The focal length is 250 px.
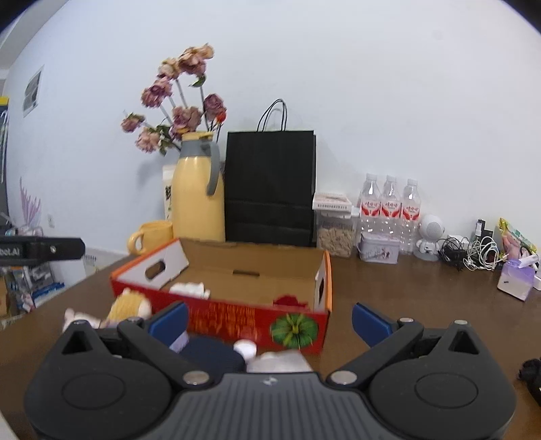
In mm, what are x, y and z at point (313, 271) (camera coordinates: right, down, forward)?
(86, 55, 502)

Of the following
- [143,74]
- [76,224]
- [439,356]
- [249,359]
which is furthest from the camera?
[76,224]

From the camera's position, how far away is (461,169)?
594mm

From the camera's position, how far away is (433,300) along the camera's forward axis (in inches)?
16.64

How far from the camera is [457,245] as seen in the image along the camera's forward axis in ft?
1.933

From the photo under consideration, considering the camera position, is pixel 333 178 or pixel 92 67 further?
pixel 92 67

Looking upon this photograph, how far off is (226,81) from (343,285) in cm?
72.1

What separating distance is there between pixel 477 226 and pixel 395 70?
549mm

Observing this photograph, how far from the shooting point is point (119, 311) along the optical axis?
0.847ft

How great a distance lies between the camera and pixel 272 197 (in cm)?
67.0

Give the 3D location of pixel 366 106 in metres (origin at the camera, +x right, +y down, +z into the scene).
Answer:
(0.281, -0.408, 0.626)

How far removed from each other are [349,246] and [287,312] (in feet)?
1.320

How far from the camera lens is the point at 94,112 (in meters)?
0.861

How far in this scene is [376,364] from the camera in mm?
61

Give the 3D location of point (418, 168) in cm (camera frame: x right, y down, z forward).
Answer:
(44.4, -23.0, 63.8)

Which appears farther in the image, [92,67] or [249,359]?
[92,67]

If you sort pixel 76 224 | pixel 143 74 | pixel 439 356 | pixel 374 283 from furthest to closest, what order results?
pixel 76 224 → pixel 143 74 → pixel 374 283 → pixel 439 356

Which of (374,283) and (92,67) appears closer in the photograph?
(374,283)

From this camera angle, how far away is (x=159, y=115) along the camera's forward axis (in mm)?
794

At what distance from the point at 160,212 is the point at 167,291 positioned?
2.286 ft

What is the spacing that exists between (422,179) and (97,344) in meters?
0.810

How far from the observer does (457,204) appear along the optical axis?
24.78 inches

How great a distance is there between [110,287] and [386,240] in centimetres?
65.7
